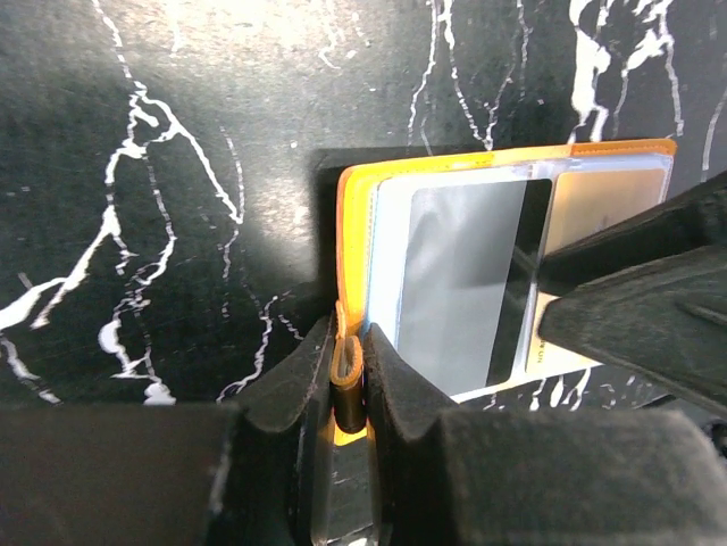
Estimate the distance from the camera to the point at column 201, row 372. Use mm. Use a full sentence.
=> In this image, the depth of the point at column 201, row 372 is roughly 136 mm.
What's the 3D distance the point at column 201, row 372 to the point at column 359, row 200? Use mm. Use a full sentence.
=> The point at column 201, row 372 and the point at column 359, row 200 sit about 71 mm from each other.
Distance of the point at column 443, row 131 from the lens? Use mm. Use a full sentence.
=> From the viewpoint of this photo, the point at column 443, row 131 is 143 mm away.
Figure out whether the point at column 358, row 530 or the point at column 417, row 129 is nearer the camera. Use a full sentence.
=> Of the point at column 417, row 129 and the point at column 358, row 530, the one in front from the camera's view is the point at column 417, row 129.
